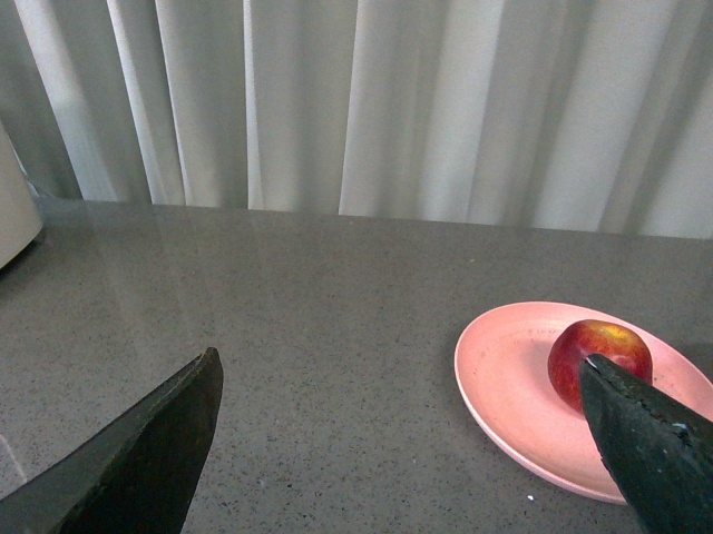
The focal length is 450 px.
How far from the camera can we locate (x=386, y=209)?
2.413 ft

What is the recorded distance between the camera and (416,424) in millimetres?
377

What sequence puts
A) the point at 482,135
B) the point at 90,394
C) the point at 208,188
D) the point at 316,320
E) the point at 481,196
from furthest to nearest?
the point at 208,188 > the point at 481,196 > the point at 482,135 > the point at 316,320 > the point at 90,394

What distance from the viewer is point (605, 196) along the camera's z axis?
0.667m

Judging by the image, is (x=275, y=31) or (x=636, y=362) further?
(x=275, y=31)

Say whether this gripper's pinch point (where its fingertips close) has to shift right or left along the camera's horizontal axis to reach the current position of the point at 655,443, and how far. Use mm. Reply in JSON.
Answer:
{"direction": "right", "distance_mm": 44}

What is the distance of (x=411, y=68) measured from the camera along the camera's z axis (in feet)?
2.011

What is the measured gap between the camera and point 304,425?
14.77 inches

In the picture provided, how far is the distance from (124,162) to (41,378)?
0.445m

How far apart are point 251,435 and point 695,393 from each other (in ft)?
1.275

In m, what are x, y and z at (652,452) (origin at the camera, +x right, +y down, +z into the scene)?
(0.052, 0.032, 0.078)

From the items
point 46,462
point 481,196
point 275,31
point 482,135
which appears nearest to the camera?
point 46,462

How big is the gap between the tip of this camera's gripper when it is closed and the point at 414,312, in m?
0.415

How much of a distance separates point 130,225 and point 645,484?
30.31 inches

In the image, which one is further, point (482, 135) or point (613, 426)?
point (482, 135)

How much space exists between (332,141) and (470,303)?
0.335m

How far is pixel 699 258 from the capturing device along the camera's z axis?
24.69 inches

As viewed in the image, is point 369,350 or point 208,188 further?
point 208,188

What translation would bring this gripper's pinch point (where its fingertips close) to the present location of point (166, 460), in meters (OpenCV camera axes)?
(-0.042, 0.011, -0.025)

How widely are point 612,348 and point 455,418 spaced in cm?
13.9

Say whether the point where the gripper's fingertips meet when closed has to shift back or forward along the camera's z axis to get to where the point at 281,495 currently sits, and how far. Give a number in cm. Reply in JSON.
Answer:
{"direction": "forward", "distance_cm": 22.0}

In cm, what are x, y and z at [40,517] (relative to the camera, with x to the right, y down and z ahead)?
(-4.1, 3.2, 5.7)

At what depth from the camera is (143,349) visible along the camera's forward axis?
0.457 m

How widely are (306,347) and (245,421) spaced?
4.12 inches

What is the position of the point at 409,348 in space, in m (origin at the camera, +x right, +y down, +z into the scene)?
(0.055, 0.078, 0.458)

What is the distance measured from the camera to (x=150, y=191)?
0.761 m

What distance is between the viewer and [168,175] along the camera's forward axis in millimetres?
732
